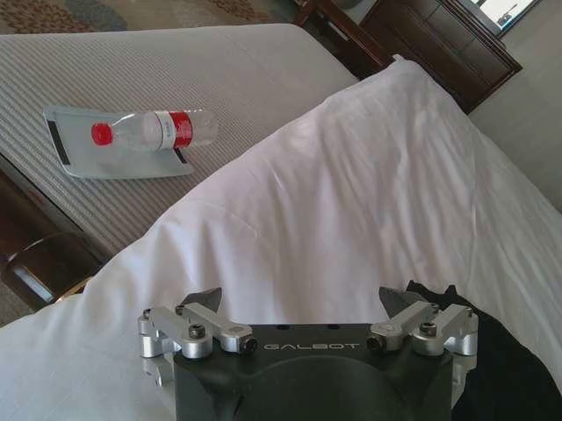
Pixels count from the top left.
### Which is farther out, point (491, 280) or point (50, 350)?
point (491, 280)

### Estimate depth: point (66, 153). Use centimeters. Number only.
48.1

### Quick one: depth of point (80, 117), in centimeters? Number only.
53.6

